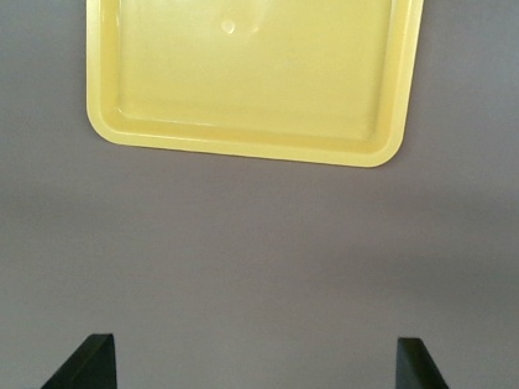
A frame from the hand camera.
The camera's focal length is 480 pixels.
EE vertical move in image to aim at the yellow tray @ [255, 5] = Up.
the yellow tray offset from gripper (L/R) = Left: 0.025 m.
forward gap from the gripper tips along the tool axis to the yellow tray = 0.361 m.
